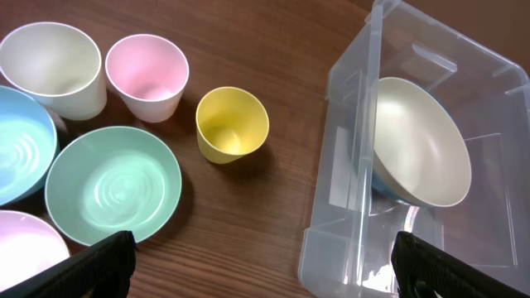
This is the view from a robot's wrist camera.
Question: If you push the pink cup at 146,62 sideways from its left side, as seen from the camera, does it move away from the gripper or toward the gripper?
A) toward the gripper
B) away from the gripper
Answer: A)

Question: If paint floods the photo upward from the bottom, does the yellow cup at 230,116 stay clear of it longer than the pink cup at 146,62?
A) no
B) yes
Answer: A)

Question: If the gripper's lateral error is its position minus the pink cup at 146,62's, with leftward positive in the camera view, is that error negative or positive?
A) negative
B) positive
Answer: A)

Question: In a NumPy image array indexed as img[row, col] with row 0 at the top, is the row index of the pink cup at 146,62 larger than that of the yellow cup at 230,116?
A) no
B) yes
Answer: A)

